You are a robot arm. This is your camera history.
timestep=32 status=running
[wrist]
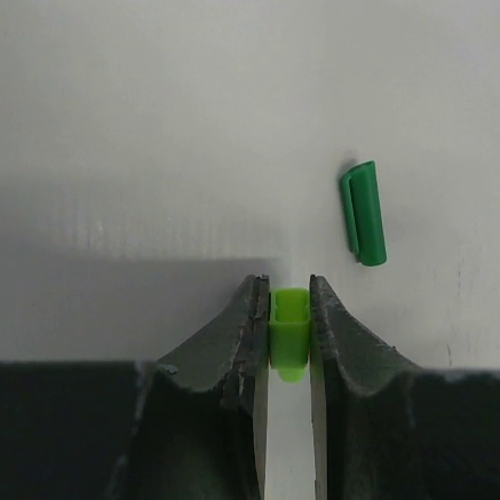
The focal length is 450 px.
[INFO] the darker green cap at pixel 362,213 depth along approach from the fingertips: 3.7 centimetres.
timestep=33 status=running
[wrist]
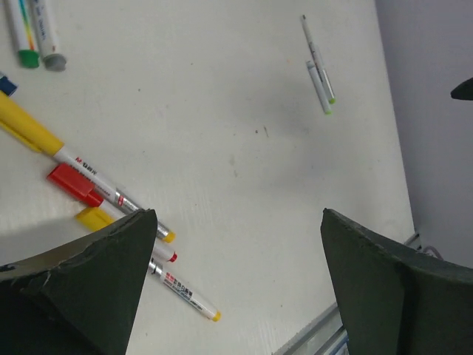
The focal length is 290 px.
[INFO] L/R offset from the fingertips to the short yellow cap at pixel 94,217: 9.0 centimetres to the left.
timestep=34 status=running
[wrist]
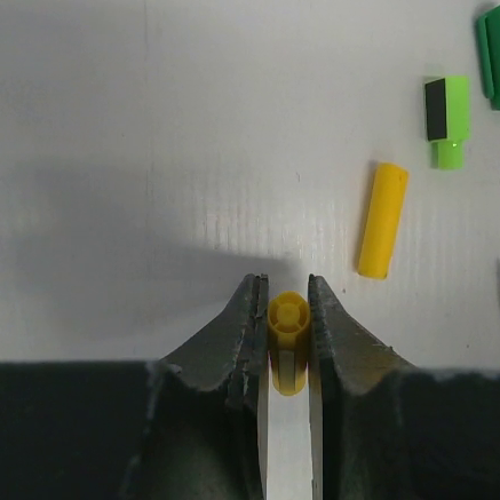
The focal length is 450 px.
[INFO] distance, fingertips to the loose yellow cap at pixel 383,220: 4.0 centimetres.
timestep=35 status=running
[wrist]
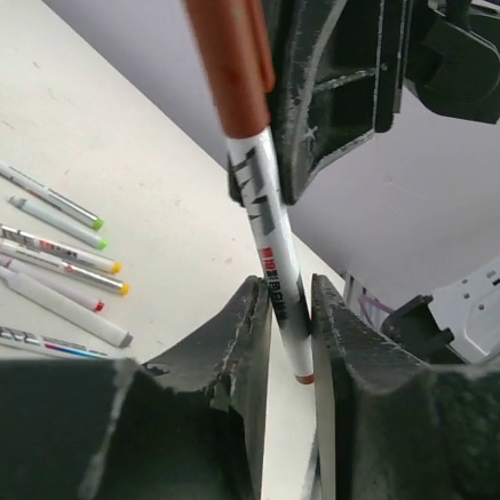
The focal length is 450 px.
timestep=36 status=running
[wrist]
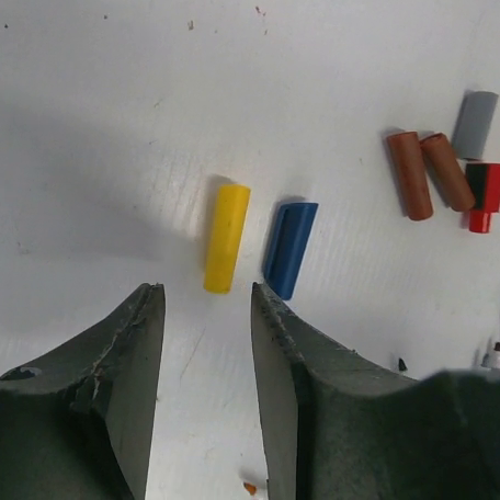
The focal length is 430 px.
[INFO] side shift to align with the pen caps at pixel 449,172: 10.8 centimetres to the right.
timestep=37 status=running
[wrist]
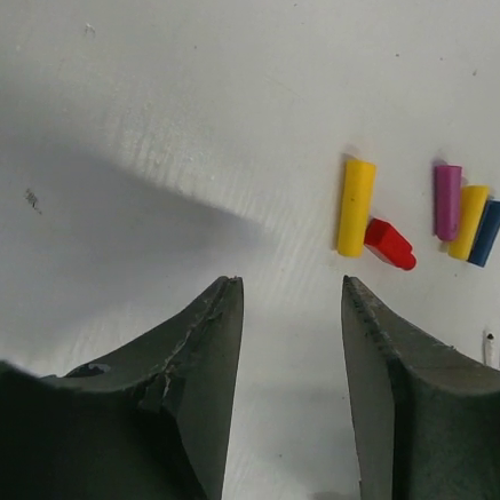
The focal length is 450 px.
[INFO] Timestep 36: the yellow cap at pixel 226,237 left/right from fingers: 0.7 centimetres to the right.
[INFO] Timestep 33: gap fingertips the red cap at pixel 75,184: 10.4 centimetres.
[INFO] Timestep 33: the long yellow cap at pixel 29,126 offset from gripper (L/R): 12.0 centimetres to the left.
